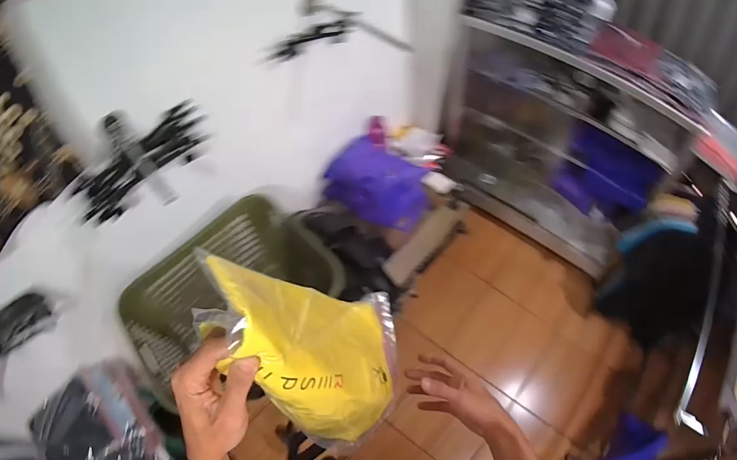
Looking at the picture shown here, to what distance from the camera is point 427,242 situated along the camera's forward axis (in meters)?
1.596

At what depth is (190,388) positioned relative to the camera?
262mm

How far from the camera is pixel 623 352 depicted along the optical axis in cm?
141.3

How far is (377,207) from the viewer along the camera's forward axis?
59.32 inches

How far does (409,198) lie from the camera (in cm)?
135.9

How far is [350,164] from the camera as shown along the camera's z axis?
1.513 meters

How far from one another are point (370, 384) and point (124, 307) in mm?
780

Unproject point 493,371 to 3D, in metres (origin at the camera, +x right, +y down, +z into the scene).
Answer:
(0.545, 0.608, 1.513)

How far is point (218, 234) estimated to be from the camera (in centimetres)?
112.0

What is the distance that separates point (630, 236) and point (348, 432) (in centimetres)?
132.2

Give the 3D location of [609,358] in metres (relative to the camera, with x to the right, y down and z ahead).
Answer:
(1.113, 0.570, 1.421)

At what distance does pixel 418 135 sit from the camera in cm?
159.8

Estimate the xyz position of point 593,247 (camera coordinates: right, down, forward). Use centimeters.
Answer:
(108.5, 7.2, 160.9)

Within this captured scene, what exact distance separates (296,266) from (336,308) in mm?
737

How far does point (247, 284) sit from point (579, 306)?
169.9 centimetres

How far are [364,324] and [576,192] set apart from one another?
125.5 centimetres

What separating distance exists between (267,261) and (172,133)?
20.41 inches

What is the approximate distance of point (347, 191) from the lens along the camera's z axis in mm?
1637
